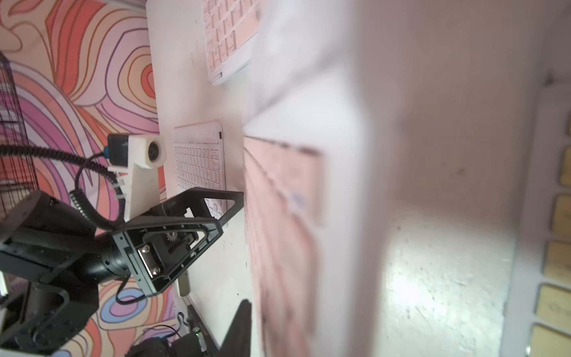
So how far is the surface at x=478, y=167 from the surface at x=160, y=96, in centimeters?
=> Roughly 63.2 centimeters
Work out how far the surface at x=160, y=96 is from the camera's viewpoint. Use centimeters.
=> Roughly 55.1 centimeters
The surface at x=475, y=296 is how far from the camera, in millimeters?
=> Roughly 115 millimeters
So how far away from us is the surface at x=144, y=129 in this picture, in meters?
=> Roughly 0.610 meters
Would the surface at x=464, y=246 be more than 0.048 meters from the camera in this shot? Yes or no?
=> Yes
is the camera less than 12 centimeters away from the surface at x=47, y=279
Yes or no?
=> No
